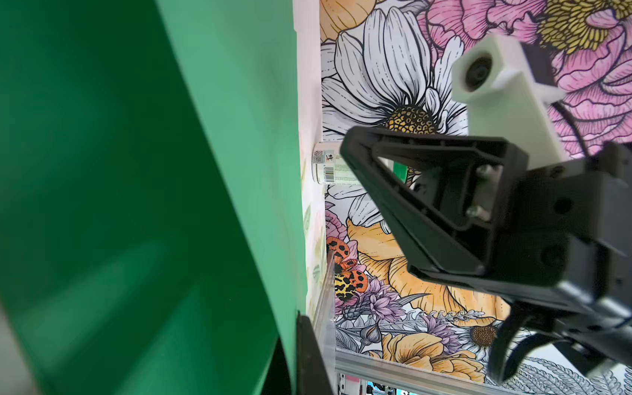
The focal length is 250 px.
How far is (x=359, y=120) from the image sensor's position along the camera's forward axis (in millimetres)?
405

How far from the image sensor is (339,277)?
1.794ft

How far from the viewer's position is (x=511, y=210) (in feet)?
0.42

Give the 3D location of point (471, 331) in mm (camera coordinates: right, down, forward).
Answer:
(305, 248, 525)

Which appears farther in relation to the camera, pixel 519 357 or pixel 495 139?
pixel 519 357

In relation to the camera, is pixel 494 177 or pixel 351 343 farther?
pixel 351 343

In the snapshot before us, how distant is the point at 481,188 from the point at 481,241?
0.03 m

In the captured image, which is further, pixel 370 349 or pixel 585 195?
pixel 370 349

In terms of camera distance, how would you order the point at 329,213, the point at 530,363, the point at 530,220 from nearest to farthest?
1. the point at 530,220
2. the point at 329,213
3. the point at 530,363

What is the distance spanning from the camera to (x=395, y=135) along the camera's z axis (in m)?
0.13

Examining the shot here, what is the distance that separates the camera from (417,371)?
1.982 feet

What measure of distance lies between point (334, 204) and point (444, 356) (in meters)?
0.40

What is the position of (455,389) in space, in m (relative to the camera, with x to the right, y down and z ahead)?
(0.304, 0.395, 0.582)

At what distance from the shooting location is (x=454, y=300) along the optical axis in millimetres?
504

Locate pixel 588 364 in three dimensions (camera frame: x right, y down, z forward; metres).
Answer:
(0.160, 0.092, 0.162)

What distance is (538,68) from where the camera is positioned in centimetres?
16.0

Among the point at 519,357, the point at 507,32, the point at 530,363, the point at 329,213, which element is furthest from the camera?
the point at 530,363

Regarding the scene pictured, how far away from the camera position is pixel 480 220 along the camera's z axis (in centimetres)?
12.2

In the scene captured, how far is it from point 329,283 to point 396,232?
1.207 ft

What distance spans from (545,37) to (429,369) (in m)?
0.61

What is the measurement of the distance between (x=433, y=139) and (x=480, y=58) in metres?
0.09

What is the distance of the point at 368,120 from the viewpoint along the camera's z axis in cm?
40.1

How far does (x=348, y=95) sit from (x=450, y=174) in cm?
28.4
